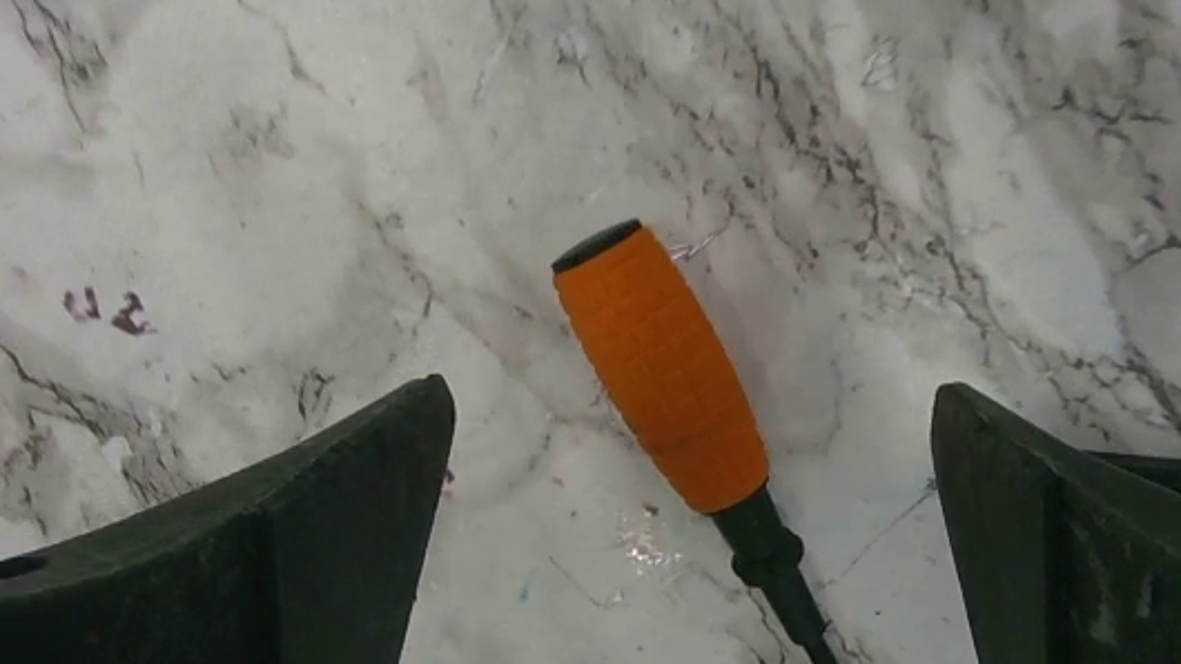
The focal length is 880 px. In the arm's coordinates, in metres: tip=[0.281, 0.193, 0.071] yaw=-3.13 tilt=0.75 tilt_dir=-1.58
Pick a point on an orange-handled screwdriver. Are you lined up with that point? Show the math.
Orange-handled screwdriver: at (651, 342)
Spot straight below the gripper: (689, 370)
Offset right in the picture: about -0.007 m
Offset up in the picture: about 0.006 m
Picture right, in the arm's axes = (cos(yaw), sin(yaw)) = (cos(-3.13), sin(-3.13)) = (-1.000, -0.012)
Picture up, in the arm's axes = (-sin(yaw), cos(yaw)) = (0.012, -1.000)
Move = offset right * picture right + offset up * picture up = -0.007 * (-1.000, -0.012) + 0.006 * (0.012, -1.000) = (0.007, -0.006) m
Target = tip + move = (0.281, 0.193) + (0.007, -0.006) = (0.288, 0.187) m
Length of the move = sqrt(0.007^2 + (-0.006)^2) = 0.009 m
Lined up (within 0.02 m)? 0.009 < 0.02, so yes
